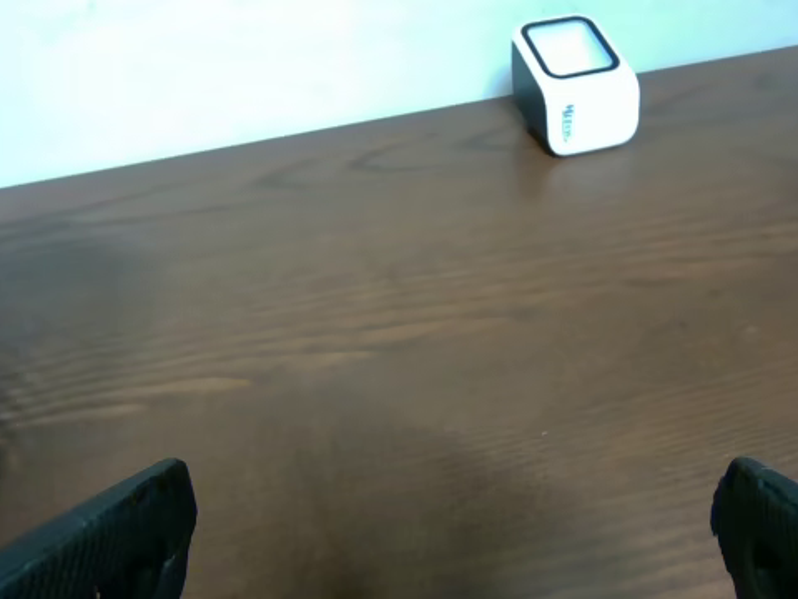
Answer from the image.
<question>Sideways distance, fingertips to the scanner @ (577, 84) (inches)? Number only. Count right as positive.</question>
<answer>4.2</answer>
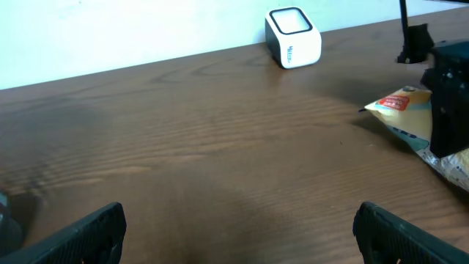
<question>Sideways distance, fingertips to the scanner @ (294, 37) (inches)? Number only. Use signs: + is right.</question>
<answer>4.2</answer>
